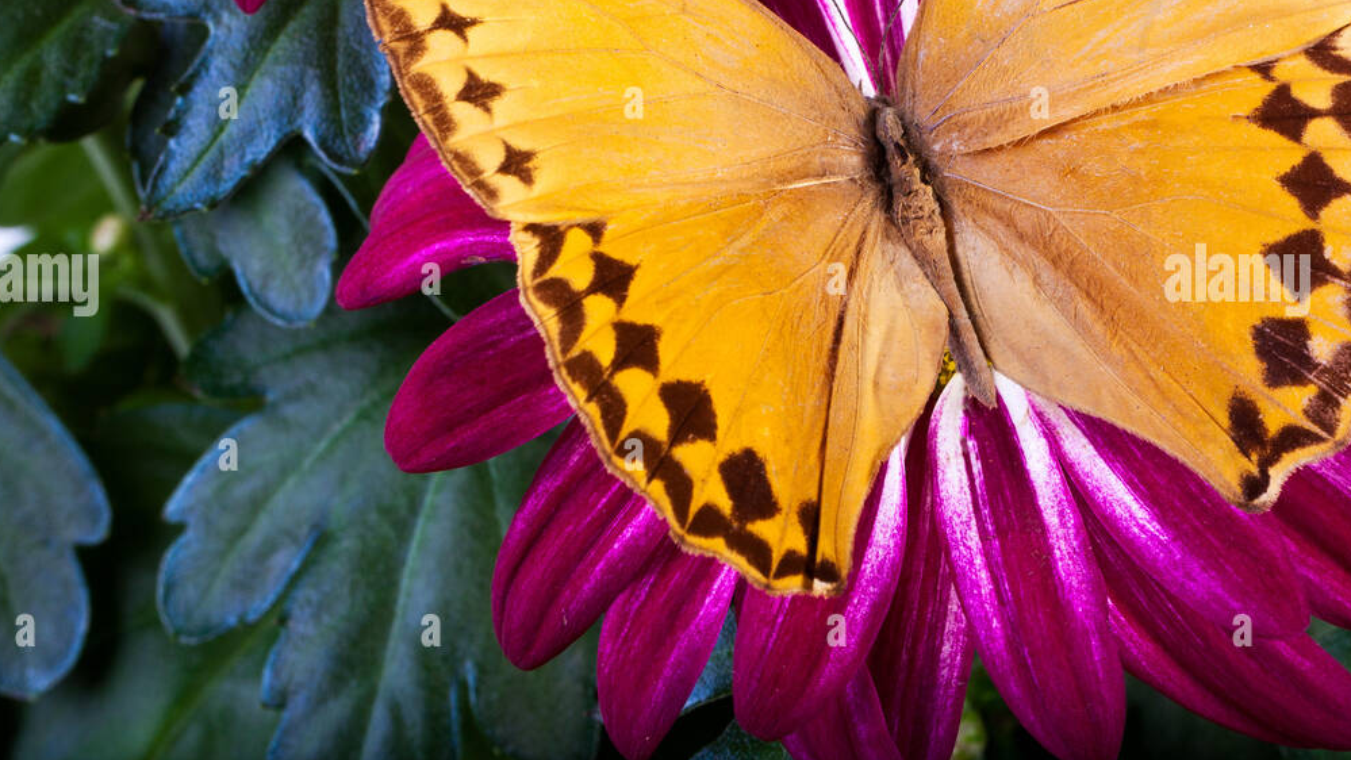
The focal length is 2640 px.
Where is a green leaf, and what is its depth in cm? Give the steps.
Position in the image: (357, 555)
Endpoints: (225, 325), (525, 759)
Span in pixels = sqrt((525 - 225)^2 + (759 - 325)^2) = 528 px
Real span: about 4.9 cm
Distance from the camera = focal length * real span / span in pixels = 2640 * 4.9 / 528 = 24.5 cm
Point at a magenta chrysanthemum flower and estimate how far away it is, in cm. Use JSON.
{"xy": [966, 472], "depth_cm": 21.0}
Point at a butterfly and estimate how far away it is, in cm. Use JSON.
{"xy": [991, 141], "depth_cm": 20.2}
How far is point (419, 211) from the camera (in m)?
0.206
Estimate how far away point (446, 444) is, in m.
0.206
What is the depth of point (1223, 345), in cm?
19.0
